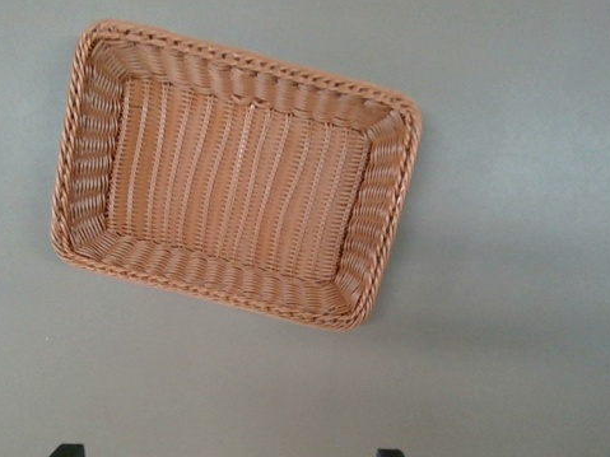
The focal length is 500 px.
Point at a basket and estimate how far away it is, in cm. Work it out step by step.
Location: (231, 176)
Endpoints: (64, 135), (398, 217)
Size in pixels = √((398 − 64)² + (217 − 135)²) = 344 px
Physical size ≈ 34.5 cm
Depth = focal length × physical size ÷ size in pixels = 500 × 34.5 ÷ 344 = 50.1 cm
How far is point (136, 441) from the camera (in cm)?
62.5
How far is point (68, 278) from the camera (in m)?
0.581
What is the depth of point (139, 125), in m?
0.539
